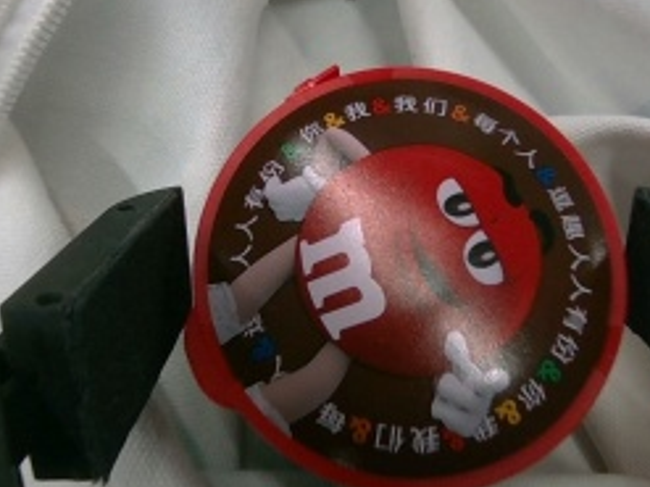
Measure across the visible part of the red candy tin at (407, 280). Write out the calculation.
True span ≈ 6.3 cm
Opposite edges: (215, 184), (603, 378)
Apparent span = sqrt((603 - 215)^2 + (378 - 184)^2) = 434 px
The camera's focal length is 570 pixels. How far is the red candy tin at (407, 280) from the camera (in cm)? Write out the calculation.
Depth = focal length * true span / apparent span = 570 * 6.3 / 434 = 8.3 cm
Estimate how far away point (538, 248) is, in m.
0.08
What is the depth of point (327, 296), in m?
0.08
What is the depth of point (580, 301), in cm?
8.1
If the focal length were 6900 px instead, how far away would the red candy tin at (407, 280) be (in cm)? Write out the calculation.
Depth = focal length * true span / apparent span = 6900 * 6.3 / 434 = 100.2 cm
